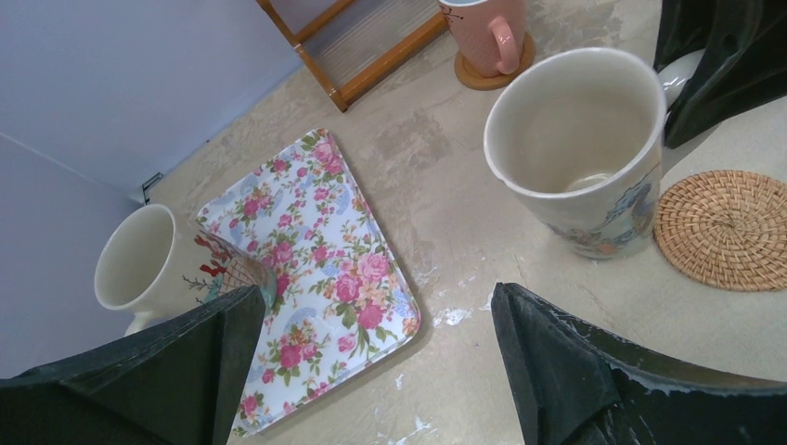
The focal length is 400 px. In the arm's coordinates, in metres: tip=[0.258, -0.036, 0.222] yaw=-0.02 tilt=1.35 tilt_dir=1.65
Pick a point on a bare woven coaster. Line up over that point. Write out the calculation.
Bare woven coaster: pixel (722, 209)
Spot straight below the gripper: (489, 373)
Gap right in the picture ≈ 0.189 m
Gap up in the picture ≈ 0.106 m
Picture right, in the arm's axes = (cos(yaw), sin(yaw)) = (cos(-0.02), sin(-0.02)) = (1.000, -0.020)
Picture up, in the arm's axes = (-sin(yaw), cos(yaw)) = (0.020, 1.000)
Move = gap right × picture right + gap up × picture up = 0.189 × (1.000, -0.020) + 0.106 × (0.020, 1.000) = (0.191, 0.102) m
Goal = tip + move = (0.258, -0.036) + (0.191, 0.102) = (0.449, 0.066) m
Length of the move = √(0.191² + 0.102²) = 0.217 m
Lined up already (within 0.02 m)? 0.217 ≥ 0.02, so no
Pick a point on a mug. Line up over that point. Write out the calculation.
Mug: pixel (171, 266)
Spot straight below the gripper: (489, 373)
Gap right in the picture ≈ -0.215 m
Gap up in the picture ≈ 0.071 m
Picture right, in the arm's axes = (cos(yaw), sin(yaw)) = (cos(-0.02), sin(-0.02)) = (1.000, -0.020)
Picture up, in the arm's axes = (-sin(yaw), cos(yaw)) = (0.020, 1.000)
Move = gap right × picture right + gap up × picture up = -0.215 × (1.000, -0.020) + 0.071 × (0.020, 1.000) = (-0.214, 0.075) m
Goal = tip + move = (0.258, -0.036) + (-0.214, 0.075) = (0.044, 0.039) m
Length of the move = √((-0.214)² + 0.075²) = 0.227 m
Lined up already (within 0.02 m)? 0.227 ≥ 0.02, so no
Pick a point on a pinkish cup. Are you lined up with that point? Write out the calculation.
Pinkish cup: pixel (484, 20)
Spot straight below the gripper: (489, 373)
Gap right in the picture ≈ 0.045 m
Gap up in the picture ≈ 0.285 m
Picture right, in the arm's axes = (cos(yaw), sin(yaw)) = (cos(-0.02), sin(-0.02)) = (1.000, -0.020)
Picture up, in the arm's axes = (-sin(yaw), cos(yaw)) = (0.020, 1.000)
Move = gap right × picture right + gap up × picture up = 0.045 × (1.000, -0.020) + 0.285 × (0.020, 1.000) = (0.051, 0.284) m
Goal = tip + move = (0.258, -0.036) + (0.051, 0.284) = (0.309, 0.248) m
Length of the move = √(0.051² + 0.284²) = 0.289 m
Lined up (within 0.02 m)? 0.289 ≥ 0.02, so no
